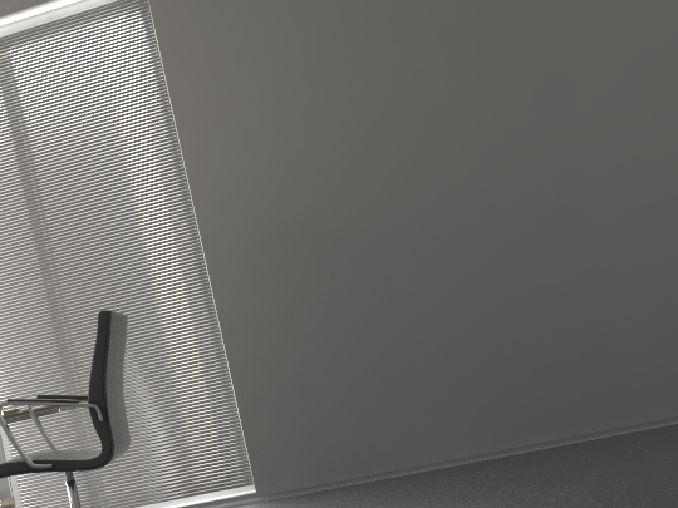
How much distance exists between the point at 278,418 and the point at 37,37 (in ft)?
8.32

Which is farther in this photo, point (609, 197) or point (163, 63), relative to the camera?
point (163, 63)

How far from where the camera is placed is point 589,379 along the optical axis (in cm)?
555

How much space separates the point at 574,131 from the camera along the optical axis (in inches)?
221

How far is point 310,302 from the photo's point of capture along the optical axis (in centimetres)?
582

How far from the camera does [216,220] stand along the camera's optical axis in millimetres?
5930

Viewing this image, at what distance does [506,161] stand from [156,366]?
2.16 meters

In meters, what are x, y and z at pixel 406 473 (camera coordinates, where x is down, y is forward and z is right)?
(1.12, 5.66, 0.34)

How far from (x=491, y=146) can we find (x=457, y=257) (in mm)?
583

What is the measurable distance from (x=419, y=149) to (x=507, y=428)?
1476mm

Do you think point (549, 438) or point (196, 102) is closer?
point (549, 438)

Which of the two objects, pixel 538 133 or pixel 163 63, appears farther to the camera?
pixel 163 63

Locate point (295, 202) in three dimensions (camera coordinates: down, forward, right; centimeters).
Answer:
(-27, 586, -23)

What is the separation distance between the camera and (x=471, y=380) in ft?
18.5

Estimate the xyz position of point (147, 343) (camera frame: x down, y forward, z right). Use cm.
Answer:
(49, 604, -105)

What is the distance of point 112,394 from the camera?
173 inches

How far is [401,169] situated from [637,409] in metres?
1.66

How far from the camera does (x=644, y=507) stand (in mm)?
3584

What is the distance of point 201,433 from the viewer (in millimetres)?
5965

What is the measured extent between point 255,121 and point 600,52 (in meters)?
1.77

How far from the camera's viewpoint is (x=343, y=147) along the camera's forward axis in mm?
5822
